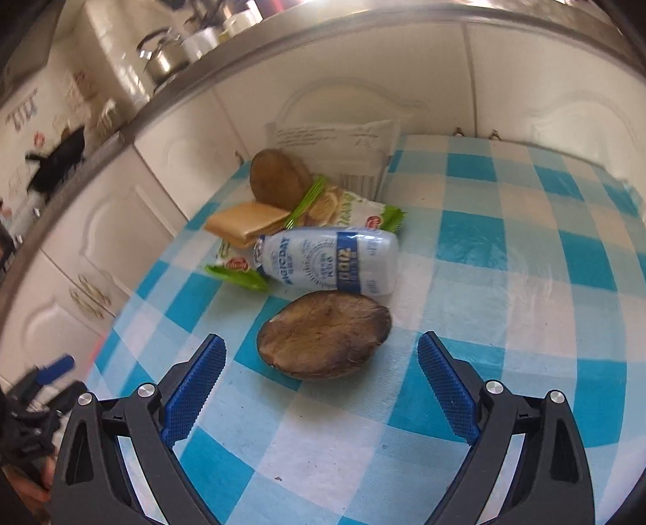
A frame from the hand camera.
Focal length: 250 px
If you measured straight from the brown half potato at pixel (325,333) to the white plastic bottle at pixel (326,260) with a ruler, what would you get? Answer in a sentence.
From the brown half potato at pixel (325,333) to the white plastic bottle at pixel (326,260) it is 4.1 centimeters.

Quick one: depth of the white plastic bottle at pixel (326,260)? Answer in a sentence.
The camera sees the white plastic bottle at pixel (326,260) at a depth of 14.4 centimeters.

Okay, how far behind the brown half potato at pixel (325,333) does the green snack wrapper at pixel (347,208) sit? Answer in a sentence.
The green snack wrapper at pixel (347,208) is farther from the camera than the brown half potato at pixel (325,333) by 6.0 centimeters.

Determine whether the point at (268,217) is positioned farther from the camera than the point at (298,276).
Yes

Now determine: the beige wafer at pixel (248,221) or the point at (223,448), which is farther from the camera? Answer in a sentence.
As for the beige wafer at pixel (248,221) and the point at (223,448), the farther away is the beige wafer at pixel (248,221).

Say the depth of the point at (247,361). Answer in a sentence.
The estimated depth of the point at (247,361) from the camera is 15.7 centimeters.

